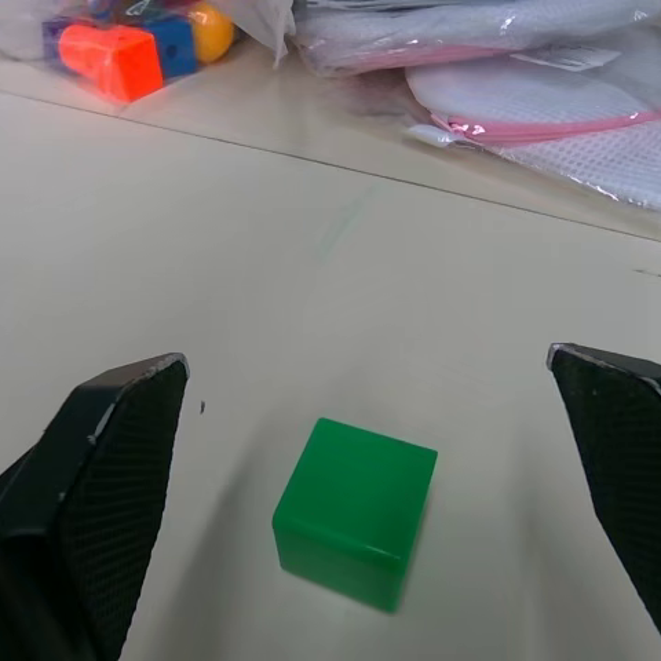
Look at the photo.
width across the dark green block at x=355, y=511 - 3 cm
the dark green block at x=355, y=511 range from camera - 11 cm
